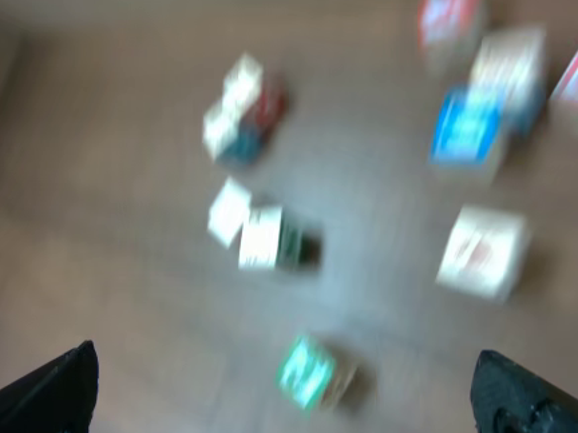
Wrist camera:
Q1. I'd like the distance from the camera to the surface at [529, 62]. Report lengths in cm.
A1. 21.9 cm

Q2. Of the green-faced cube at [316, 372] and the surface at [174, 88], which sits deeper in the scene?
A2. The surface at [174, 88]

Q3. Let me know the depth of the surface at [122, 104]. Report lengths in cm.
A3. 46.6 cm

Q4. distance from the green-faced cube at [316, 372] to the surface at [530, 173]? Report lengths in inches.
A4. 6.2 in

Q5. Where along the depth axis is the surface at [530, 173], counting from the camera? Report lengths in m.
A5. 0.234 m

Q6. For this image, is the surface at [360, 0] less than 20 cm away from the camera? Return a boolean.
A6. False

